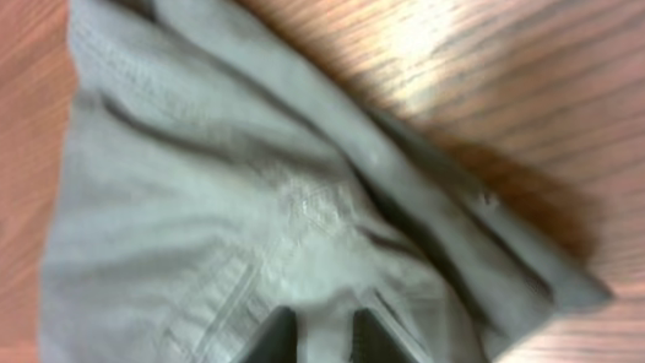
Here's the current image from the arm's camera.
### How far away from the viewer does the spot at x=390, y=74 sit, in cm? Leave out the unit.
17

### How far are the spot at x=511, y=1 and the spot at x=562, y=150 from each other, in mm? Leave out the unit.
62

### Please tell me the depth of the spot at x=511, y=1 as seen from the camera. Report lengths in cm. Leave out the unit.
15

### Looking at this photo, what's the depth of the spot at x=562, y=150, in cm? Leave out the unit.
16

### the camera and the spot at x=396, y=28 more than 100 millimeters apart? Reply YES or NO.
YES

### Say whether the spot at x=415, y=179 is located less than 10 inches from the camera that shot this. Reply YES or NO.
YES

